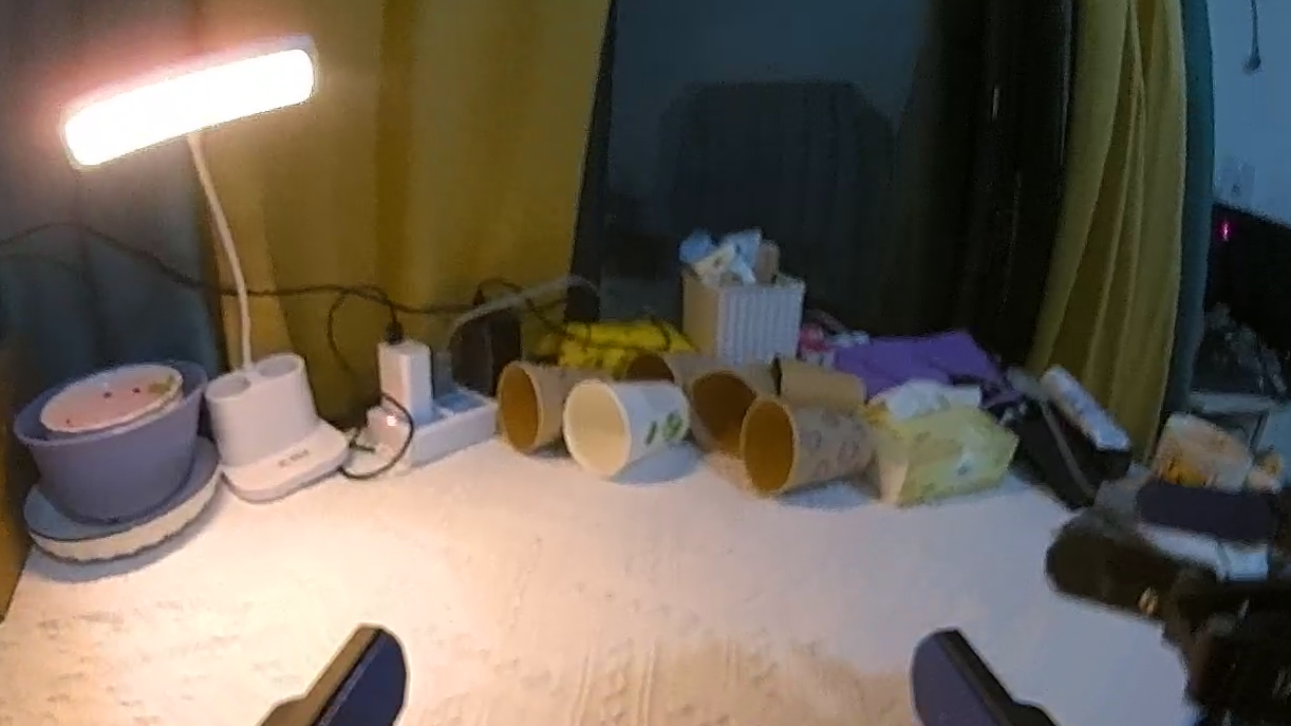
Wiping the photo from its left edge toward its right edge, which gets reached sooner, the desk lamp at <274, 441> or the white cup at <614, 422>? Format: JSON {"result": "the desk lamp"}
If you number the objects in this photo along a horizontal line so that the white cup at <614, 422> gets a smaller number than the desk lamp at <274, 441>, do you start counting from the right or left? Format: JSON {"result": "right"}
